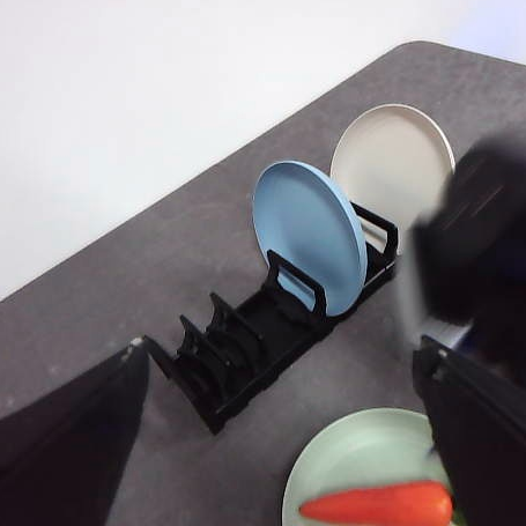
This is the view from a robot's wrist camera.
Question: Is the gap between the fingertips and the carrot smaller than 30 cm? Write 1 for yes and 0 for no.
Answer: 0

